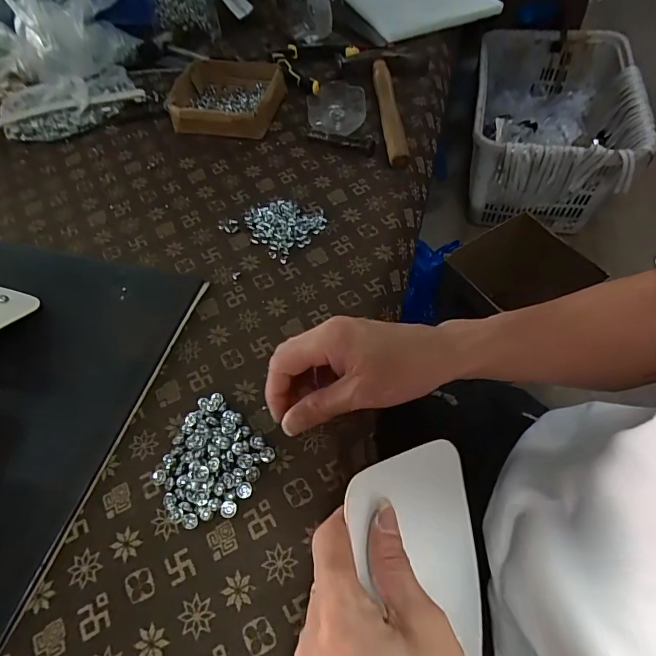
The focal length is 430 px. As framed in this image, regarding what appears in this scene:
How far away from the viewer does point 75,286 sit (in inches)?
17.68

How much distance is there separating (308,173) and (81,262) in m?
0.28

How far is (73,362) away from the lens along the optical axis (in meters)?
0.40

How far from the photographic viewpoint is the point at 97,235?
0.49m

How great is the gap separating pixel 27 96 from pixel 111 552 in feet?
2.06

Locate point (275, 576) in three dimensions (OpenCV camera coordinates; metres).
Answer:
(-0.037, 0.176, 0.305)

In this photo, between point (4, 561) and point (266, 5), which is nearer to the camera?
point (4, 561)

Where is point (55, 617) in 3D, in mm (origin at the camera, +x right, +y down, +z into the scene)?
(-191, 203, 300)

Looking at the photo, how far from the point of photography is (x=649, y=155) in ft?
3.57

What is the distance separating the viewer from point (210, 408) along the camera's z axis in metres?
0.37

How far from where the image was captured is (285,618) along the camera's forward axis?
0.956ft

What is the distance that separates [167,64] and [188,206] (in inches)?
12.49

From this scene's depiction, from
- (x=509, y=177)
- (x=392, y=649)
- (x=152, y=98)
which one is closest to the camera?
(x=392, y=649)

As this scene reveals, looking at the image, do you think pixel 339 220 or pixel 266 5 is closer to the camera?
pixel 339 220

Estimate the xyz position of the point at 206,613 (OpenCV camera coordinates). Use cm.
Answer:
(-8.4, 19.7, 29.6)

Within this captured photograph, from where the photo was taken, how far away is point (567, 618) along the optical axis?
0.766 ft

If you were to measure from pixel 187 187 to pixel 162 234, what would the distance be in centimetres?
7.7

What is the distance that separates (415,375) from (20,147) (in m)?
0.62

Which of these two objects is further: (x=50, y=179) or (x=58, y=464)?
(x=50, y=179)

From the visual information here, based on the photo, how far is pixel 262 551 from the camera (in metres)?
0.31

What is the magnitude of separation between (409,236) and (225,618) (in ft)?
1.31

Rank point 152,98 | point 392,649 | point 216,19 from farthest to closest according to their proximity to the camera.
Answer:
point 216,19, point 152,98, point 392,649

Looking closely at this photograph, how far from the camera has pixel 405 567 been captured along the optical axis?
0.23 m
